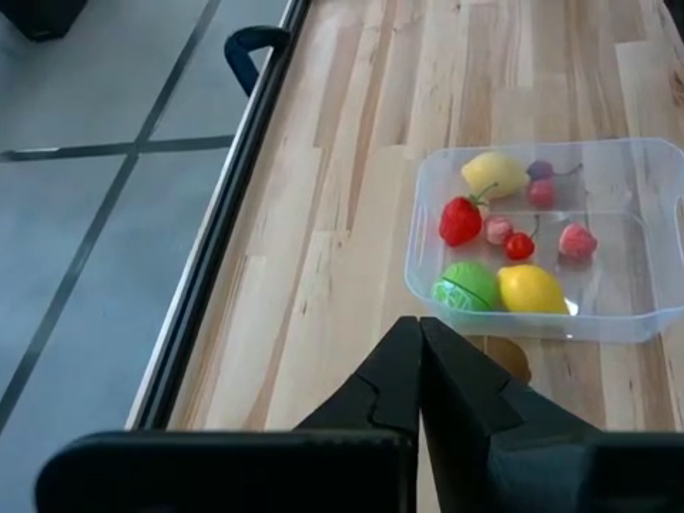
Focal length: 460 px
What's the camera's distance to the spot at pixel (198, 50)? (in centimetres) Looks like 236.0 cm.
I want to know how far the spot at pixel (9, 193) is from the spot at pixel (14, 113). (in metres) Around 0.616 m, point to point.
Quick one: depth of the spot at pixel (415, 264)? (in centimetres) 40.5 cm.
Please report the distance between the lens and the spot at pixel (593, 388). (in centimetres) Roughly 32.0 cm from the viewpoint.
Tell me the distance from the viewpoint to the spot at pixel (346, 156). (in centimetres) Roughly 51.6 cm from the viewpoint.
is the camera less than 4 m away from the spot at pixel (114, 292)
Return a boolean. True
